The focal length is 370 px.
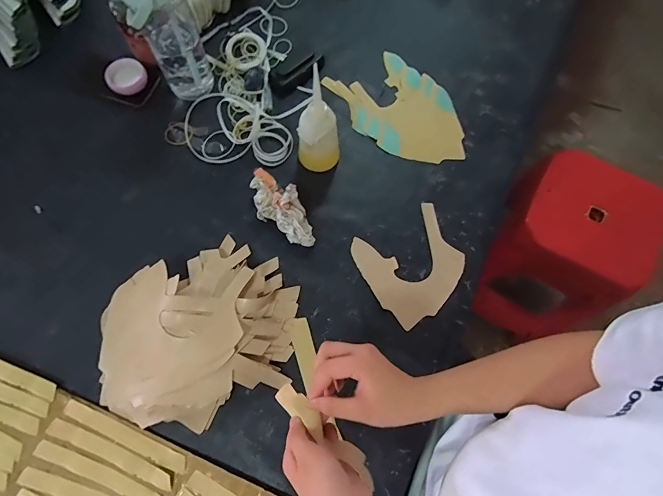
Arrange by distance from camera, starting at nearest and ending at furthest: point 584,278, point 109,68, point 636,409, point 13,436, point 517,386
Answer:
point 636,409 → point 517,386 → point 13,436 → point 109,68 → point 584,278

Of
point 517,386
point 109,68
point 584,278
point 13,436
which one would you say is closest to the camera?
point 517,386

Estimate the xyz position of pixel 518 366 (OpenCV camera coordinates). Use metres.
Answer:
(0.180, 0.114, 0.352)

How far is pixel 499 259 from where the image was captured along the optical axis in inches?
35.97

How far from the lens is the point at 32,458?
0.449m

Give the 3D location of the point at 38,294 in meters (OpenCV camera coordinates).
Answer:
(-0.422, 0.067, 0.528)

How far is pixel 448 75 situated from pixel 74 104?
2.174 feet

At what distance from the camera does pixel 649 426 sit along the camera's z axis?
206mm

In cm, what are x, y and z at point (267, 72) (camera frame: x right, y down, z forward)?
(-11.5, -31.6, 67.6)

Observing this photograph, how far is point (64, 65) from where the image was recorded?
0.684 m

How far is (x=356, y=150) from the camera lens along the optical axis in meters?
0.633

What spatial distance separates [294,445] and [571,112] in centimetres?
160.7

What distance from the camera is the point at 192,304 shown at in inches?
18.71

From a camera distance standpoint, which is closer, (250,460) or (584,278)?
(250,460)

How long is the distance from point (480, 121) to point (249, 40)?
1.448 feet

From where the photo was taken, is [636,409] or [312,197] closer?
[636,409]

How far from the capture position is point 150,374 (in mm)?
452

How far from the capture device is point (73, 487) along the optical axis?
43.9 cm

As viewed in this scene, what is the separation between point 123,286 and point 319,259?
0.896 ft

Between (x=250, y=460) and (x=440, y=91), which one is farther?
(x=440, y=91)

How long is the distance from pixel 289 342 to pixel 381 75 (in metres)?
0.502

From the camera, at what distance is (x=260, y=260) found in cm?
55.5

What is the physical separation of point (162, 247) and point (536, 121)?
4.700 ft
